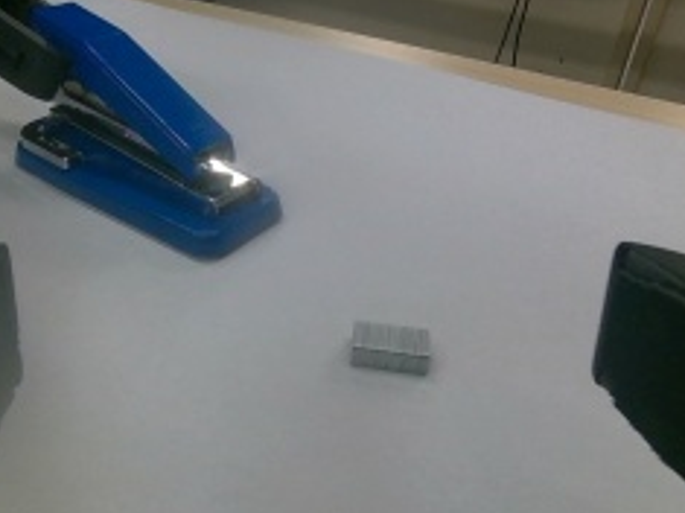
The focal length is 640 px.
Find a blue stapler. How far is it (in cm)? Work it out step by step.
Position in the image: (129, 147)
Edges: (102, 211), (173, 80)
Size in the image = sqrt((173 - 102)^2 + (211 - 80)^2) = 149 px
Physical size ≈ 6.3 cm
Distance from the camera = focal length * physical size / size in the image = 640 * 6.3 / 149 = 27.1 cm
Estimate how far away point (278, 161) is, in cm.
31.1
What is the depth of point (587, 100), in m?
0.43
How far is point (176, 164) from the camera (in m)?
0.25
